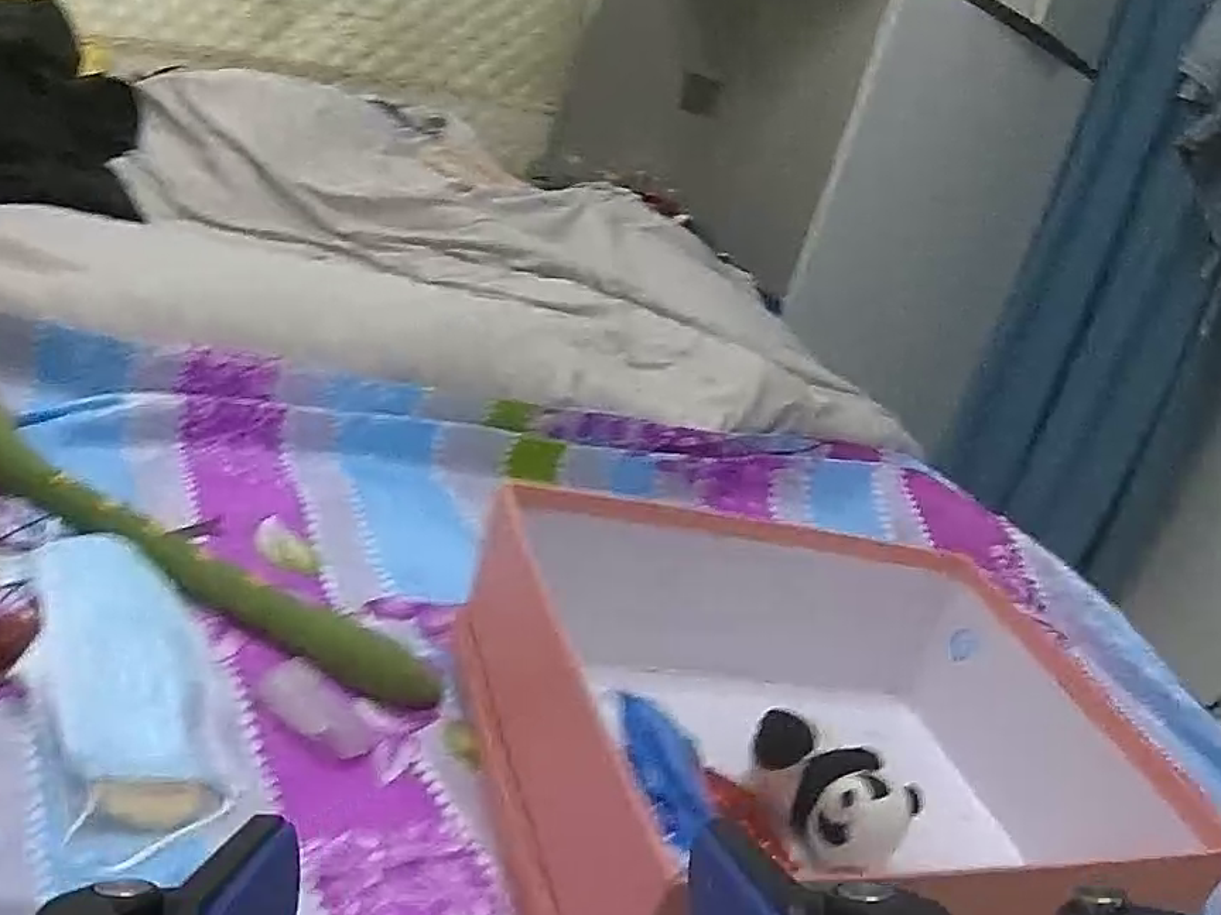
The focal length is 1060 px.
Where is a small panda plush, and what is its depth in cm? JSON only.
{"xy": [848, 819], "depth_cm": 50.8}
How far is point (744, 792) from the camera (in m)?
0.56
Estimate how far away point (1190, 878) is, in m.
0.42
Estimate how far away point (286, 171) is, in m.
1.12
